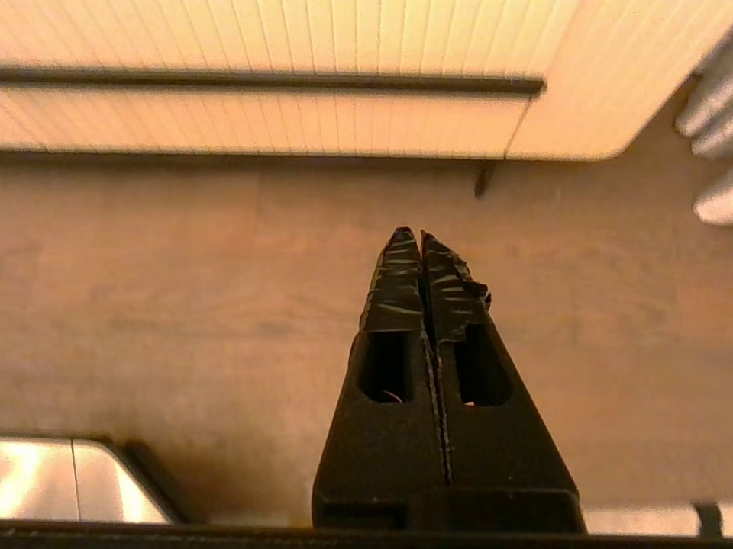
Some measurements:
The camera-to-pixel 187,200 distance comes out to 75.9 cm.
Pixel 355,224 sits 74.3 cm from the camera.
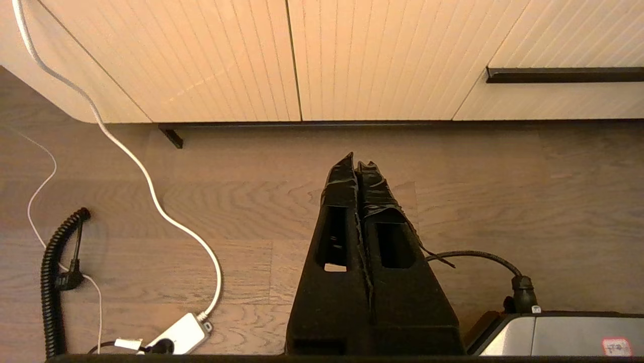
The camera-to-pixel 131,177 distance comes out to 74.5 cm.
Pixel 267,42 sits 49.0 cm from the camera.
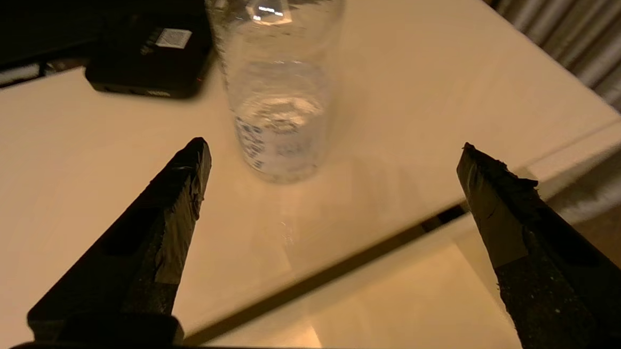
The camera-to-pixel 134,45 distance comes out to 30.1 cm.
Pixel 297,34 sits 15.3 cm from the camera.
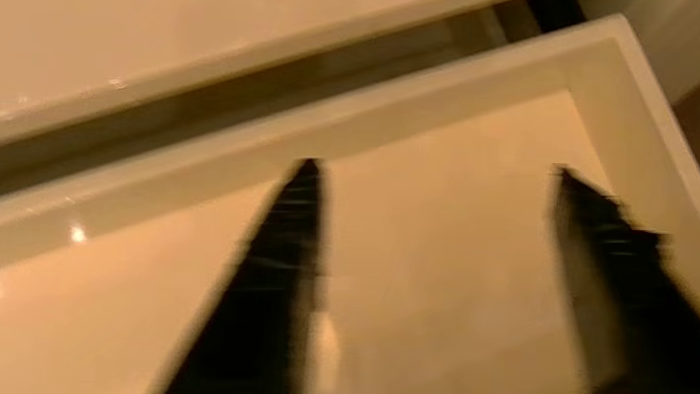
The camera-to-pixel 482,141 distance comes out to 38.2 cm.
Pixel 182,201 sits 34.0 cm from the camera.
